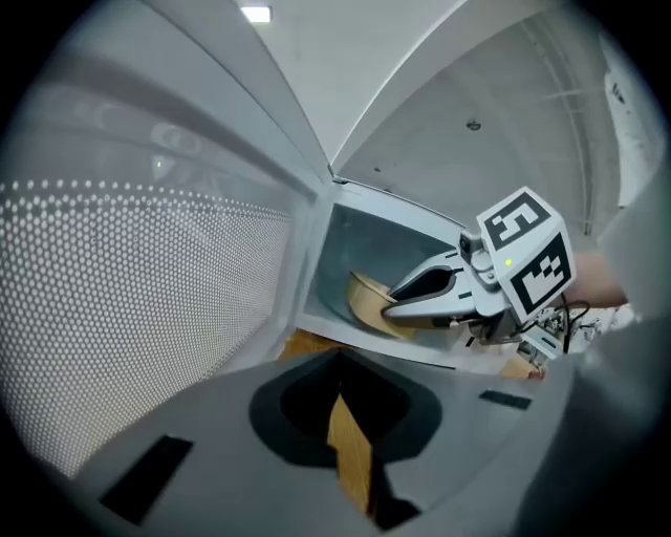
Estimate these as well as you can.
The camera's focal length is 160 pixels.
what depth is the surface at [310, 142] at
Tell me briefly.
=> I'd estimate 0.097 metres.
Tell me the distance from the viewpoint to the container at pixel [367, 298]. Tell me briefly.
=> That's 0.194 metres.
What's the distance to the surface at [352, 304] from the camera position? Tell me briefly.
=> 0.206 metres from the camera.
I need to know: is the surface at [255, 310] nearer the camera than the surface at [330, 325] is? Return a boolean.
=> True
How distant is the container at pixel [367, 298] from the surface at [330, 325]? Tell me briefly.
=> approx 0.090 metres
